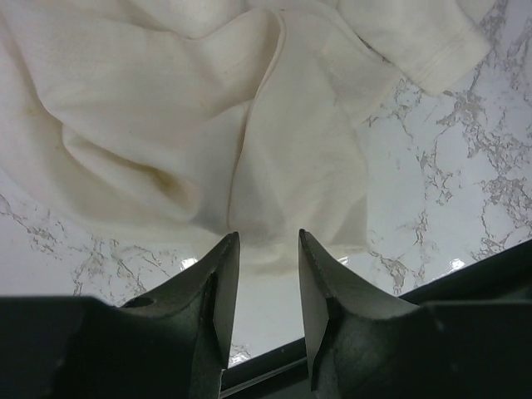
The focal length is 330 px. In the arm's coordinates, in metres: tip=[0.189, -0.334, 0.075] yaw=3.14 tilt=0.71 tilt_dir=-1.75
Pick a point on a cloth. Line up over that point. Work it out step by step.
Cloth: pixel (185, 120)
Where the gripper would land: (255, 215)
Offset right in the image ≈ -0.039 m
Offset up in the image ≈ 0.058 m
Image right, in the arm's axes = (cos(yaw), sin(yaw)) = (cos(3.14), sin(3.14)) = (-1.000, 0.002)
Image up, in the arm's axes = (-sin(yaw), cos(yaw)) = (-0.002, -1.000)
Move = offset right * image right + offset up * image up = -0.039 * (-1.000, 0.002) + 0.058 * (-0.002, -1.000) = (0.039, -0.058) m
New position = tip + move = (0.189, -0.334) + (0.039, -0.058) = (0.228, -0.392) m
Distance to move = sqrt(0.039^2 + (-0.058)^2) = 0.070 m
Lined up to begin with (within 0.02 m)? 0.070 >= 0.02, so no
